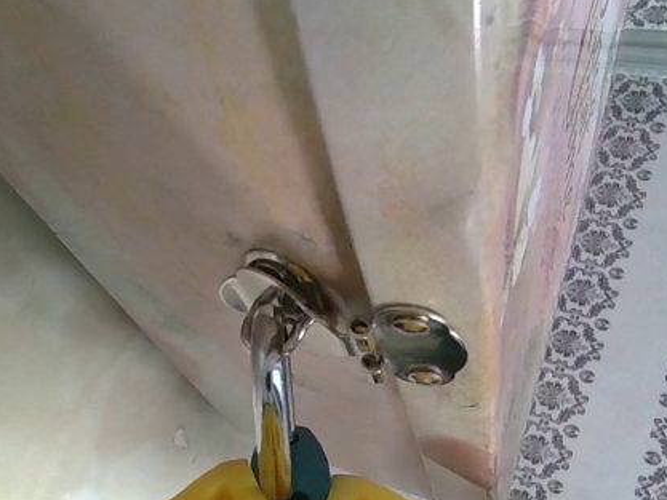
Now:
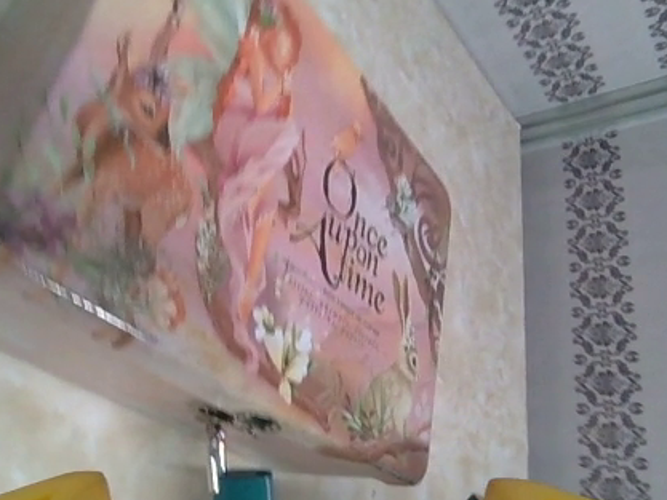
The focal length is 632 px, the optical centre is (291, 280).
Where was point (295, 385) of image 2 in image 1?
hidden
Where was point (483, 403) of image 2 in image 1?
hidden
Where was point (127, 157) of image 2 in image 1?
out of view
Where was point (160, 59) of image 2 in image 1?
out of view
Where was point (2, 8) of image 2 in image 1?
out of view
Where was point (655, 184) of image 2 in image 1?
out of view
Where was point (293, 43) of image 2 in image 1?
out of view
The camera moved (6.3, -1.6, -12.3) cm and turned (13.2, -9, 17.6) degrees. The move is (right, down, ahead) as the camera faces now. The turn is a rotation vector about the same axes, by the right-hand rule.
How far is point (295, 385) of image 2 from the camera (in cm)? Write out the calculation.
Match in image 1: hidden, so can't triangulate
Estimated depth ≈ 23.8 cm
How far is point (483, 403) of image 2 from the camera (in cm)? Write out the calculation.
Match in image 1: hidden, so can't triangulate
Estimated depth ≈ 60.6 cm
